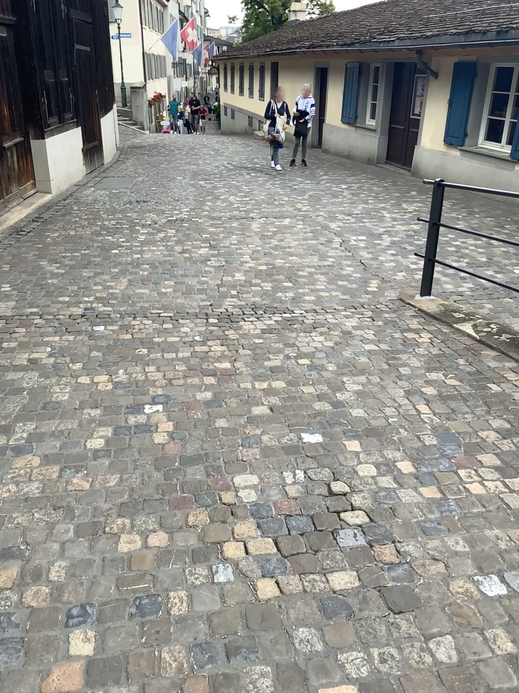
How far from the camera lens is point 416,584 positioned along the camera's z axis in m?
1.86

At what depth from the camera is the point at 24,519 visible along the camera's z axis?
216cm

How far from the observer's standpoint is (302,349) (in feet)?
12.5

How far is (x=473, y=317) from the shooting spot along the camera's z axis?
4.53 meters

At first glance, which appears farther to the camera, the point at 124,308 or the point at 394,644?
the point at 124,308

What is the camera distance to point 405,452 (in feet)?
8.69

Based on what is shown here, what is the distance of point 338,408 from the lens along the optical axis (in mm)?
3051

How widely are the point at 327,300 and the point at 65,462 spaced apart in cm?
290

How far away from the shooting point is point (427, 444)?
107 inches

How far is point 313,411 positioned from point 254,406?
0.32 m

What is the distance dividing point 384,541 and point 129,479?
1062 mm

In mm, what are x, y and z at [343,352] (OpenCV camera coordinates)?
(560, 86, 3789)

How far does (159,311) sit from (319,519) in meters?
2.66

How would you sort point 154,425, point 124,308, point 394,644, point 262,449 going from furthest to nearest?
point 124,308
point 154,425
point 262,449
point 394,644

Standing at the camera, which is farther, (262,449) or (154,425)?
(154,425)

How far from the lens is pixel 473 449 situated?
2674 mm

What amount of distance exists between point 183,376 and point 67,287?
2.10 meters

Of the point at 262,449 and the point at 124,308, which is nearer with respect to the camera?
the point at 262,449

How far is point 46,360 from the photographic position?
355 centimetres

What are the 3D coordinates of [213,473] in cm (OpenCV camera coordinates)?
(-19, 58, 247)

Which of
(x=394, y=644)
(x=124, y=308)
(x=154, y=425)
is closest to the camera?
(x=394, y=644)

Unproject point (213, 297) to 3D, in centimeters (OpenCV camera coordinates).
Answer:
(-38, -35, 485)

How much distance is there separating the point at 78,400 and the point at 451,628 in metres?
2.12
